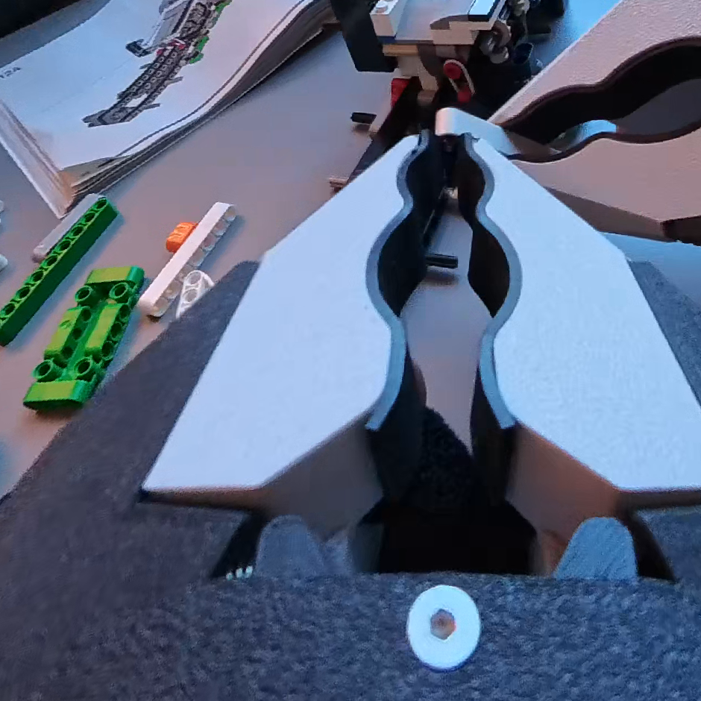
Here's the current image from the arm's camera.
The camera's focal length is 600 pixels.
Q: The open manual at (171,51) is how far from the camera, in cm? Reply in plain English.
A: It's 34.5 centimeters away.
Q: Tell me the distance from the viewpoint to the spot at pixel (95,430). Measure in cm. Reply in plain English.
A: The depth is 8.0 centimeters.
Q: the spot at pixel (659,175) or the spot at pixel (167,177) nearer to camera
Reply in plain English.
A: It looks like the spot at pixel (659,175) is nearer.
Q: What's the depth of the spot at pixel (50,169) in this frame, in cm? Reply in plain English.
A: The depth is 31.9 centimeters.
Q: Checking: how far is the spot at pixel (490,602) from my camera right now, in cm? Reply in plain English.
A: 5.7 centimeters or so.
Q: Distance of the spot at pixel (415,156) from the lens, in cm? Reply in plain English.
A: It's 11.7 centimeters away.
